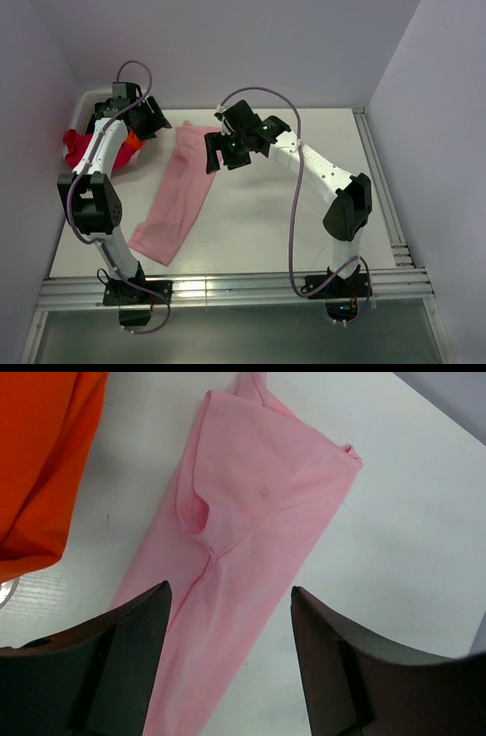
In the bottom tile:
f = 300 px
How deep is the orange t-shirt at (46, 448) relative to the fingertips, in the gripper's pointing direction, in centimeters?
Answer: 5.0 cm
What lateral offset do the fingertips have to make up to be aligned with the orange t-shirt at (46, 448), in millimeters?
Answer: left by 91 mm
